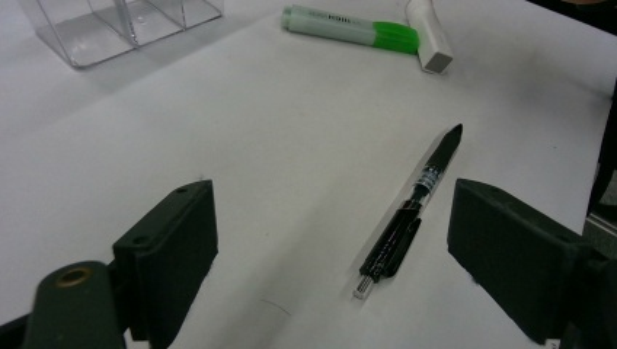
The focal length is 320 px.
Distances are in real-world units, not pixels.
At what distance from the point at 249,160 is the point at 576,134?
26.4cm

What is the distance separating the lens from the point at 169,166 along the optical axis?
0.177 metres

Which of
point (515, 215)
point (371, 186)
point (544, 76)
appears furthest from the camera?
point (544, 76)

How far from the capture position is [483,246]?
3.33 inches

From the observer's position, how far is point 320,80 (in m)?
0.243

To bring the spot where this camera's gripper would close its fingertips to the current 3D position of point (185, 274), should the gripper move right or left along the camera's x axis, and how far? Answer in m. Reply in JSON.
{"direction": "left", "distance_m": 0.040}

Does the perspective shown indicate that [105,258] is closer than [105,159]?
Yes

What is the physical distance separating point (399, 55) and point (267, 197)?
0.189 metres

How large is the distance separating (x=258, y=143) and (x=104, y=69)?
0.395 ft

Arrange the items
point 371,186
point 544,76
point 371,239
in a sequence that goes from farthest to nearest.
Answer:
point 544,76
point 371,186
point 371,239

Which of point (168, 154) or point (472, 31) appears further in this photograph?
point (472, 31)

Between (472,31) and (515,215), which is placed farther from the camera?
(472,31)

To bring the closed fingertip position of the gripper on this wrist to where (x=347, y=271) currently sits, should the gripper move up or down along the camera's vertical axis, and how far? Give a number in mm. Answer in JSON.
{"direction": "down", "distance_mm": 41}

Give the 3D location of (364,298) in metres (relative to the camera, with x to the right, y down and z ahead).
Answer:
(0.027, 0.060, 0.152)

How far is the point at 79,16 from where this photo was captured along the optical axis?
0.610ft

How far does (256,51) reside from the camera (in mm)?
251

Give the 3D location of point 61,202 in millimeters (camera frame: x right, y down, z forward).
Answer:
(-122, 14, 154)

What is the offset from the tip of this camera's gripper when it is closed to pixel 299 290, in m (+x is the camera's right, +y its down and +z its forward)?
(-0.014, 0.047, 0.036)

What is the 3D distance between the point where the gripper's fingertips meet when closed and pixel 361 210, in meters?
0.072

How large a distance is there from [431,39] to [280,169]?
0.180 m

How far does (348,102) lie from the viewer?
0.765 feet

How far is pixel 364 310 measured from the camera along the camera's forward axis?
0.149 m

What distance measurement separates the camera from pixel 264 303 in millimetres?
143

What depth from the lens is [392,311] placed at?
150 mm

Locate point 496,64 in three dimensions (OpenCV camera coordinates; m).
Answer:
(0.180, -0.105, 0.299)

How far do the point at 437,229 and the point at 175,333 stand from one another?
0.151 metres

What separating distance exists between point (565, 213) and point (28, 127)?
0.331 meters
